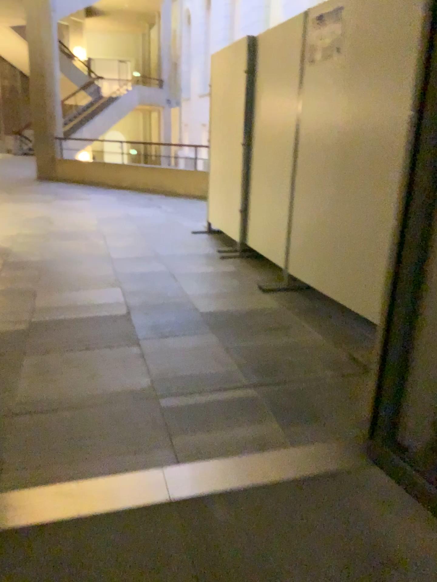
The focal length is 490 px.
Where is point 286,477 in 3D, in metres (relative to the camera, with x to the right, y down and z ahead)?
(0.24, 0.67, 1.69)

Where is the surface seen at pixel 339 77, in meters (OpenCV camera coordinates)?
(0.73, -1.24, 2.92)

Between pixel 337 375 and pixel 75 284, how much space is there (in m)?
2.16

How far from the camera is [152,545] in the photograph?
140 centimetres

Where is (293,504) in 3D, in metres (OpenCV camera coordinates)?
(0.24, 0.71, 1.57)

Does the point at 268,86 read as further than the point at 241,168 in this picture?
No

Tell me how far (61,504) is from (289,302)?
226 cm

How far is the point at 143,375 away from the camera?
7.78 feet

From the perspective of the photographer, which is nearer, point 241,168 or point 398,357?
point 398,357

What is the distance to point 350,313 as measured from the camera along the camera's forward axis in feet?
10.3

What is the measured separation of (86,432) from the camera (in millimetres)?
1912

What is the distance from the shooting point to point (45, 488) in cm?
161

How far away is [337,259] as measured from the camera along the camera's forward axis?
122 inches

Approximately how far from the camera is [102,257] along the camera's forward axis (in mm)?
4500

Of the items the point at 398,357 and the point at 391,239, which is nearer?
the point at 398,357

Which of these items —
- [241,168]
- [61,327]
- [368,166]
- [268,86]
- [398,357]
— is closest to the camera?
[398,357]

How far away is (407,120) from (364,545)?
1.41 metres

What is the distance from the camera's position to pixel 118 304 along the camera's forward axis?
332 cm

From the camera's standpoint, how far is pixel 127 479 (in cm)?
165

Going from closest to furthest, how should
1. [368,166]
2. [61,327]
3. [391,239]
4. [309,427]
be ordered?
[391,239]
[309,427]
[368,166]
[61,327]

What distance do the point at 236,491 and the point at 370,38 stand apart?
2.36 metres

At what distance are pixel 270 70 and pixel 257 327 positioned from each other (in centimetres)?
215

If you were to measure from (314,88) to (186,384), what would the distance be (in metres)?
2.13
